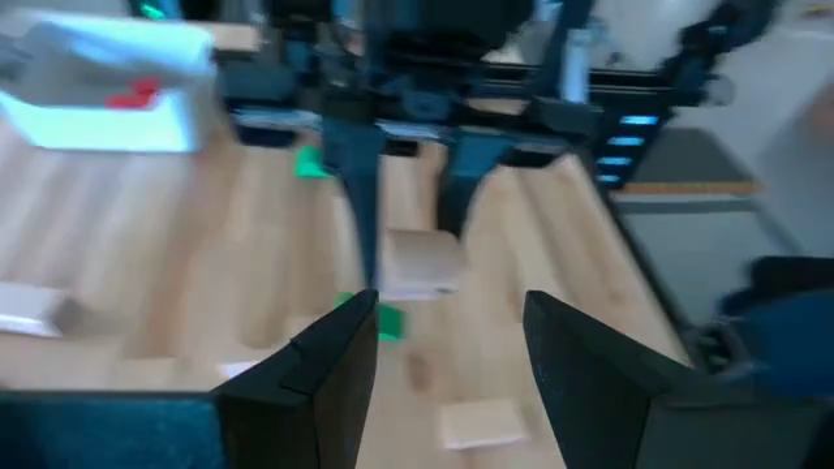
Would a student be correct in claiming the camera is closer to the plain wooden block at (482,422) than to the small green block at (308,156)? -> yes
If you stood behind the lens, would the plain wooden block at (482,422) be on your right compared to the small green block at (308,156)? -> yes
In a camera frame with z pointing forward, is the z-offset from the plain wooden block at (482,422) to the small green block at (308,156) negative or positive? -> positive
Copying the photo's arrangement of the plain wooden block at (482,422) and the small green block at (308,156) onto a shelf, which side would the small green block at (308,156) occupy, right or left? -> left
